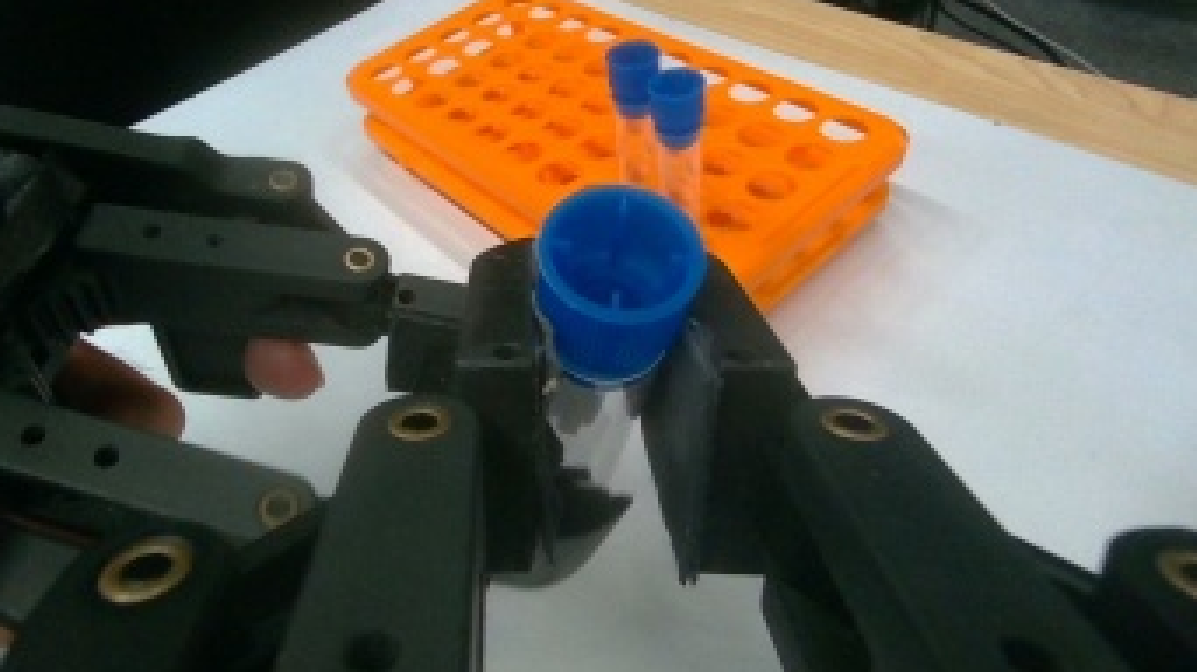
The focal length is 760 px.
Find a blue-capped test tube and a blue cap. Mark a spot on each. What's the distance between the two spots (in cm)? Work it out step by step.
Blue-capped test tube: at (635, 57), depth ~ 22.5 cm
Blue cap: at (673, 89), depth ~ 21.1 cm
Gap across the image ~ 1.5 cm
Depth gap = 22.5 - 21.1 = 1.4 cm
Straight-line distance = sqrt(gap across the image**2 + depth gap**2) = sqrt(1.5**2 + 1.4**2) = 2.1 cm
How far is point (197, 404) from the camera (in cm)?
30.9
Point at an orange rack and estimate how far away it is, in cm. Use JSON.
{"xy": [484, 96], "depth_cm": 35.7}
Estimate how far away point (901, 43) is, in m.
0.452
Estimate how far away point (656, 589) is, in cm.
22.6
